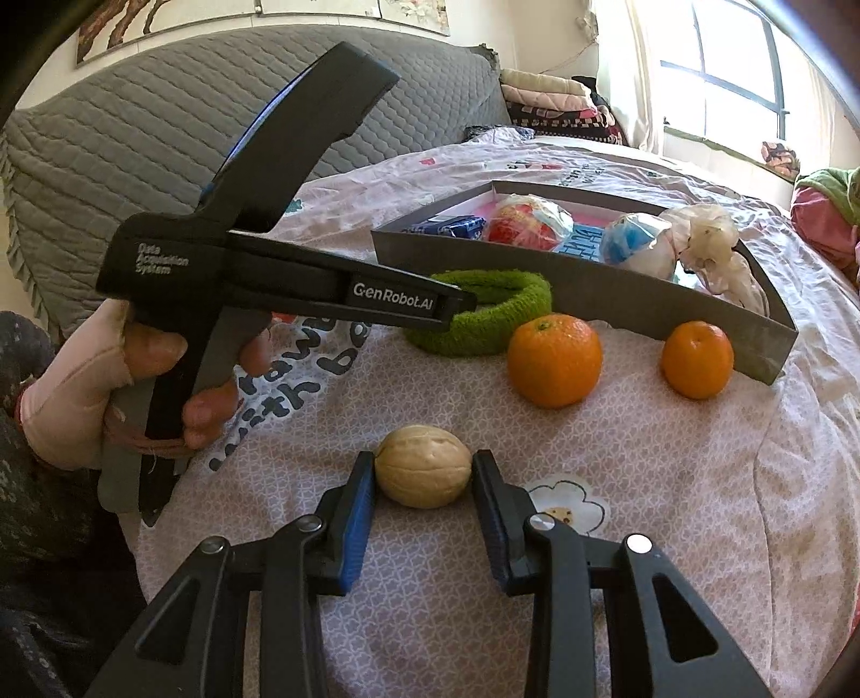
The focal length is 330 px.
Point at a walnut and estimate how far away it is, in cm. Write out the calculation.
Location: (422, 473)
Edges: (374, 466), (471, 466)
Apparent size = 471 - 374 = 97 px
Physical size ≈ 3.2 cm
Depth = focal length · physical size / apparent size = 330 · 3.2 / 97 = 10.9 cm
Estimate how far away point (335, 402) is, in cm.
15.4
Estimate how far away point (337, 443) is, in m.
0.133
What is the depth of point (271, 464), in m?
0.123
